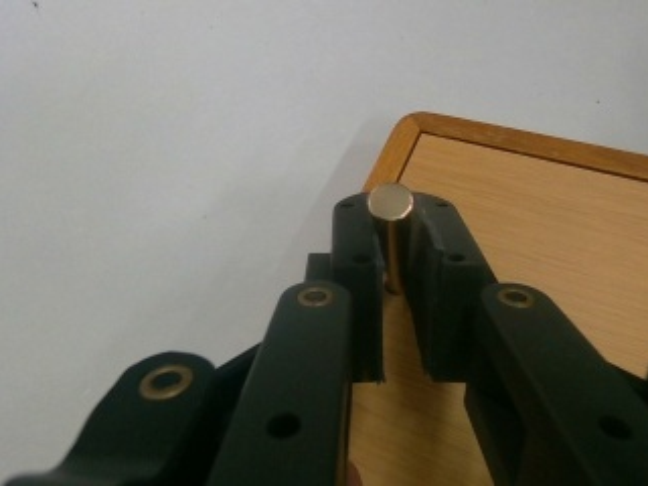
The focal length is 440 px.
Seen from the camera, which is farther off, the upright brass pin at pixel (391, 203) or the board at pixel (557, 233)? Answer in JSON. Answer: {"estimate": "board"}
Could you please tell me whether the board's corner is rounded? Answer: Yes, the visible corner of the board is rounded.
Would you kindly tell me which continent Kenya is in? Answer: Africa
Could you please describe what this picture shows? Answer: A dark gripper holds a small metallic cylindrical pin above a wooden board with a raised rim, which rests on a plain pale surface.
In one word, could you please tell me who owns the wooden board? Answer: Unknown
Is it more than 30 cm from the camera to the spot at pixel (237, 314)? Answer in JSON. Answer: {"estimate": false}
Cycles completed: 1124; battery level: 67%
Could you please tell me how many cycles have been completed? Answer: 1124 cycles
